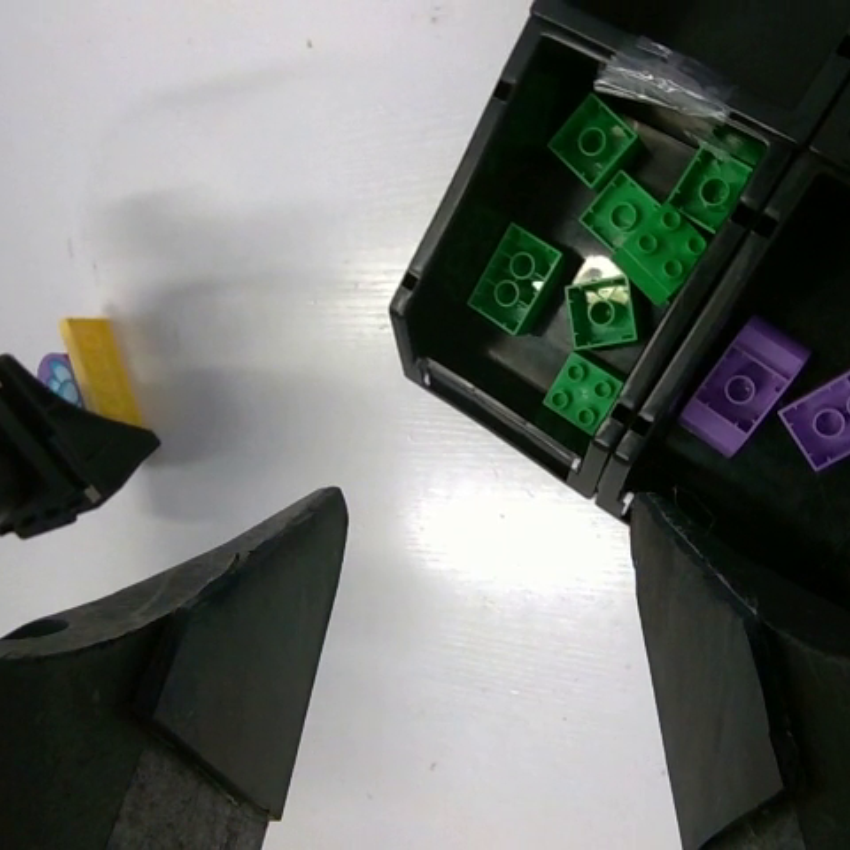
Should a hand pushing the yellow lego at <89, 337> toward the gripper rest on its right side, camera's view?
no
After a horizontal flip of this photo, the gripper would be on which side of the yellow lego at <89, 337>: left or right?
left
